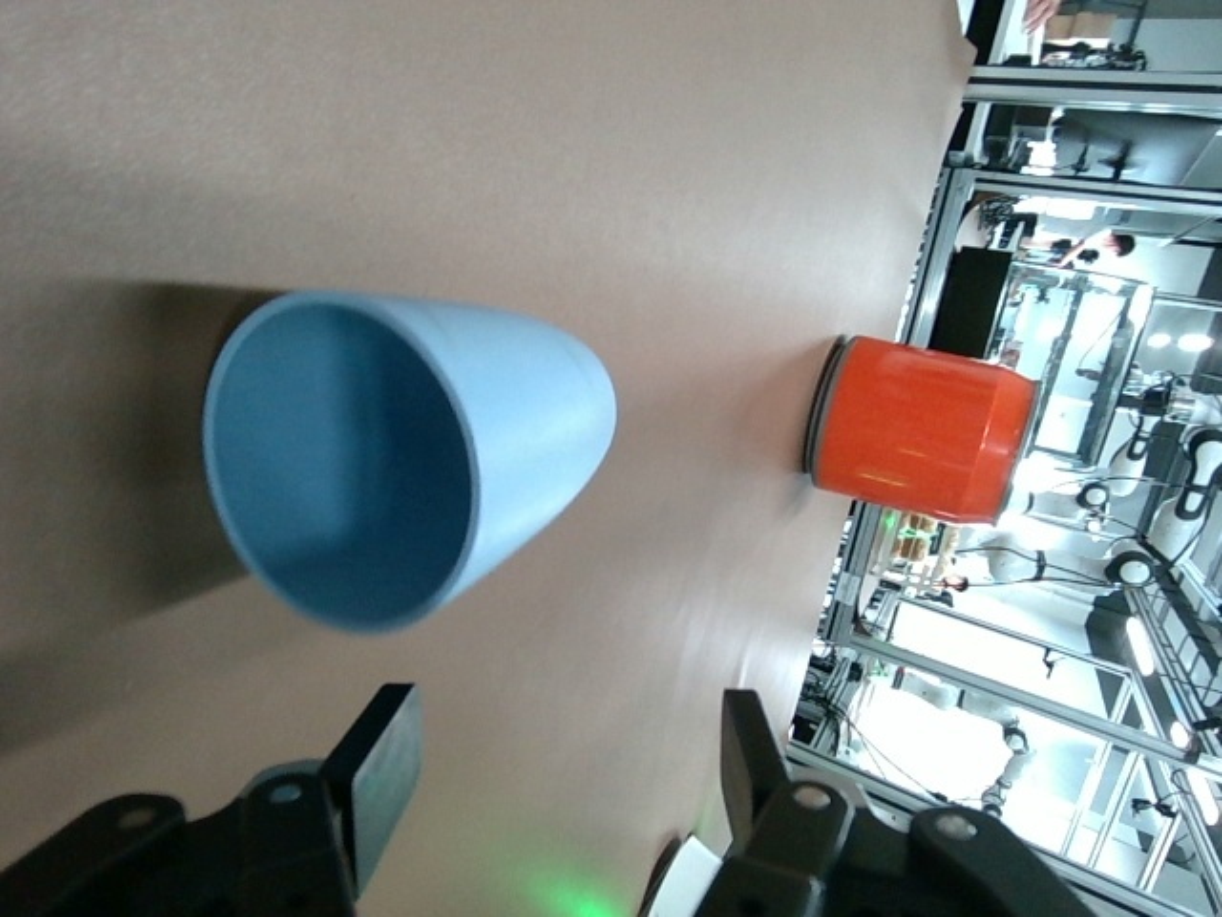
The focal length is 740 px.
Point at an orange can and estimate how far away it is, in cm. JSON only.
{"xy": [919, 430], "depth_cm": 70.8}
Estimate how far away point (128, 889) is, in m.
0.098
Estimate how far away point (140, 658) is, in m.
0.179
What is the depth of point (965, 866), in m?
0.097
